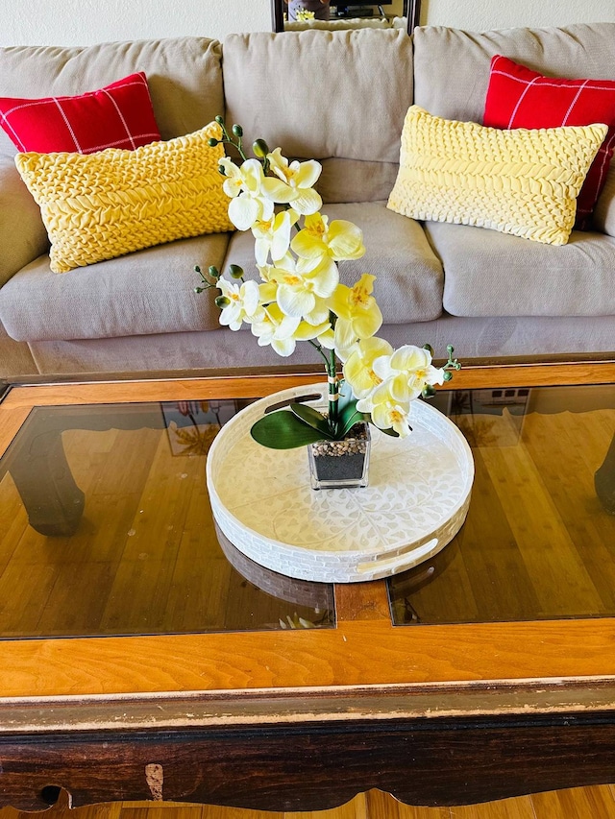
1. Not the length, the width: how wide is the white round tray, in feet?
~1.3 feet
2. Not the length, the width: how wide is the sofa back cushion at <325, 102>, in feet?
~1.8 feet
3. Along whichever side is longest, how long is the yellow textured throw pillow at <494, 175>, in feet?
~1.5 feet
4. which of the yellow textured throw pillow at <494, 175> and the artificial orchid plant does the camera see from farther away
the yellow textured throw pillow
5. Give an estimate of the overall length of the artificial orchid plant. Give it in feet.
~1.6 feet
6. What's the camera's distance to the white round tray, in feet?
~4.2 feet
